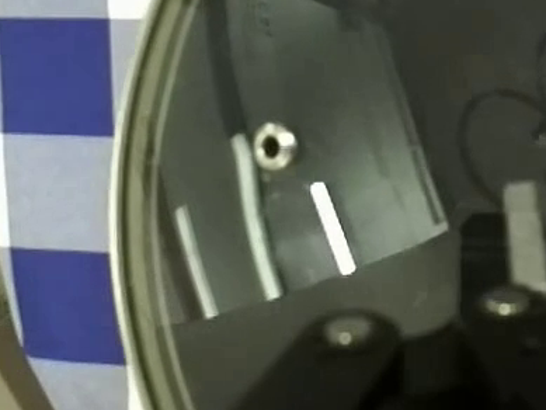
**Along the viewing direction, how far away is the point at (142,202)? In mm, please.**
249 millimetres from the camera.

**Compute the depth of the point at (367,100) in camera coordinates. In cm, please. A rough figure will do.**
I'd estimate 22 centimetres.

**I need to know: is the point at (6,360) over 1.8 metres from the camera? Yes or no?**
no

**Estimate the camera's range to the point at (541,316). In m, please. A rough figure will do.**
Depth: 0.12 metres.

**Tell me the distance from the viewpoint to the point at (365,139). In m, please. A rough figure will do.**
Looks like 0.23 metres.

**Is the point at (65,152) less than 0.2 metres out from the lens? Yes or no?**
no

